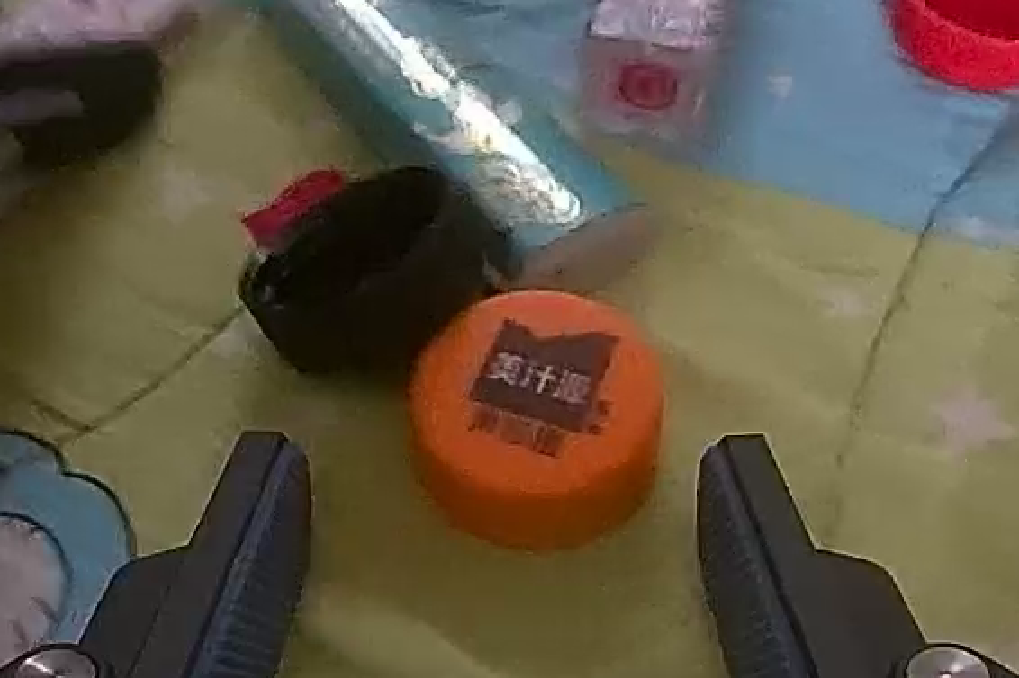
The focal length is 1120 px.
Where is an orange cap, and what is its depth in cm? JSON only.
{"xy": [537, 400], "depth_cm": 12.4}
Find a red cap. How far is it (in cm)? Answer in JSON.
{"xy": [978, 18], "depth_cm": 18.6}
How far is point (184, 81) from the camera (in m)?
0.179
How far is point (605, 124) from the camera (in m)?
0.169
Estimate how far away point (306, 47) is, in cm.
17.7
